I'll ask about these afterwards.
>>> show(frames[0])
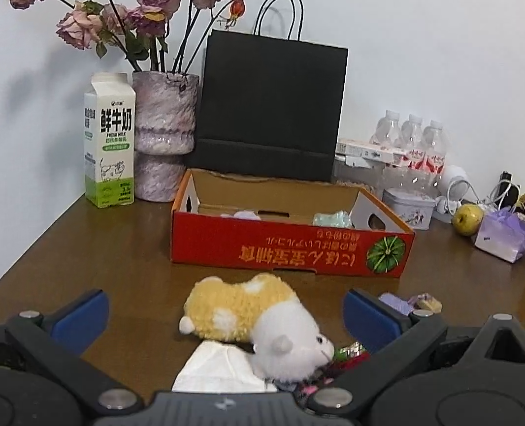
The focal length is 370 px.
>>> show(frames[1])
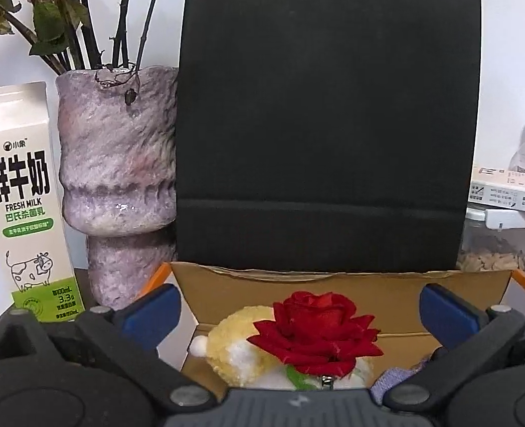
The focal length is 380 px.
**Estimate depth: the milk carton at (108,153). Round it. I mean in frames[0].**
57 centimetres

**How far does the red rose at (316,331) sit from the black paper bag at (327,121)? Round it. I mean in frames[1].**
18 centimetres

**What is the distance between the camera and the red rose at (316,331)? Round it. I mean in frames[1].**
16 centimetres

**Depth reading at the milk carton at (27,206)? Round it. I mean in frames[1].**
29 centimetres

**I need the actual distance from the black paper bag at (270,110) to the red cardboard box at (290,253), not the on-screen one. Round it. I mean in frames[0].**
29 centimetres

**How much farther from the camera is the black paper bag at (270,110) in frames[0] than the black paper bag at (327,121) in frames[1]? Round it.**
35 centimetres

